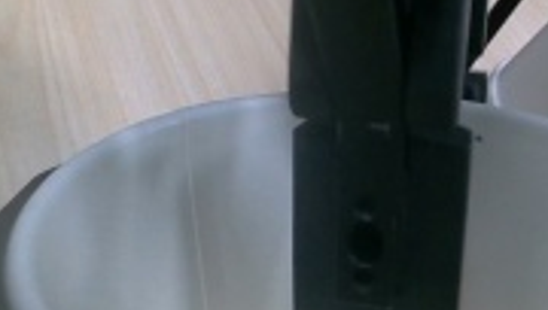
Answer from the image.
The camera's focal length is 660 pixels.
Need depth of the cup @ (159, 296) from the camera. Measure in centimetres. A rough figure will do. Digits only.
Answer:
9
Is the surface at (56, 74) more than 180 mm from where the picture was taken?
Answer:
Yes
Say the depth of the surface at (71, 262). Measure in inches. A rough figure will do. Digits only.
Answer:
3
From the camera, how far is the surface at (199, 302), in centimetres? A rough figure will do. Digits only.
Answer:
10
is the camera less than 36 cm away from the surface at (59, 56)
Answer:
Yes
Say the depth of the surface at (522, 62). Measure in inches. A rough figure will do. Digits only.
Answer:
9
